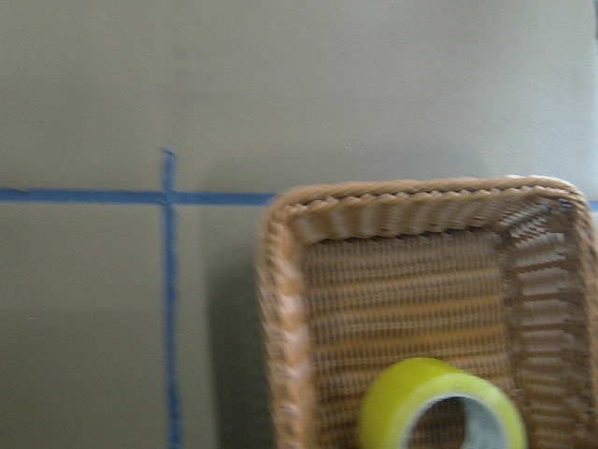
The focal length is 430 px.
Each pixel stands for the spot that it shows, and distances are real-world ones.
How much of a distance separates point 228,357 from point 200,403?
3.7 cm

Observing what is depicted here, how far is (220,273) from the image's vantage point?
31.8 cm

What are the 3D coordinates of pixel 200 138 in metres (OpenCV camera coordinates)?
(-0.075, -0.066, 0.327)

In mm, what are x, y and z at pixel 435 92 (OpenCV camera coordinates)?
(116, -115, 371)

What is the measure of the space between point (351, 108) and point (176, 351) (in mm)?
230

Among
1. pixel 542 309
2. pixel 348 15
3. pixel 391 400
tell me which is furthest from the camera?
pixel 348 15

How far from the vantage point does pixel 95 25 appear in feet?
1.043

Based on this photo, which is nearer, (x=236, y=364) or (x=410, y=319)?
(x=236, y=364)

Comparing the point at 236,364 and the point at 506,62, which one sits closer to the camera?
the point at 236,364

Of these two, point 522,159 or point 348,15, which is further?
point 522,159

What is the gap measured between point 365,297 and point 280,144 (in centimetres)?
13.6

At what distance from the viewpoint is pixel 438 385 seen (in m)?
0.292

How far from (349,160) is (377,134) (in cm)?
3.3

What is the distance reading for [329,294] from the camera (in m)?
0.327

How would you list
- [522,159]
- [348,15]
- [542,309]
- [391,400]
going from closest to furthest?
1. [391,400]
2. [542,309]
3. [348,15]
4. [522,159]

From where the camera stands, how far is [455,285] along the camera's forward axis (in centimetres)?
35.2

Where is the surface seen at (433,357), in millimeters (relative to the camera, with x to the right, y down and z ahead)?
(105, 102, 340)

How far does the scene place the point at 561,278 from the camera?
1.060 feet

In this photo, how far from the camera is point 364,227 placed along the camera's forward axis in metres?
0.323

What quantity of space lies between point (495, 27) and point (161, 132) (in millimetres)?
304

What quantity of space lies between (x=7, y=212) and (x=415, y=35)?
34.5 cm

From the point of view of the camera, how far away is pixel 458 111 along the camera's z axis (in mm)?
374

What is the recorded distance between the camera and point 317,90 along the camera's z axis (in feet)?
1.146
